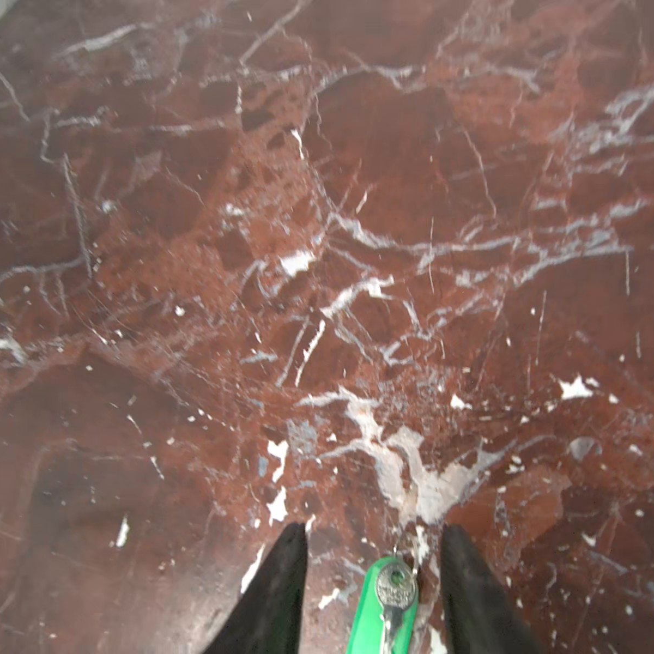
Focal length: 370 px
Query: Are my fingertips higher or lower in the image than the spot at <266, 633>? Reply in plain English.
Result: The fingertips are higher in the image.
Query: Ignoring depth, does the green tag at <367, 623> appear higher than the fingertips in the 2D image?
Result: No.
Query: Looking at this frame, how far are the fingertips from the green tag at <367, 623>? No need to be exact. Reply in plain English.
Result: 3 in in a straight line.
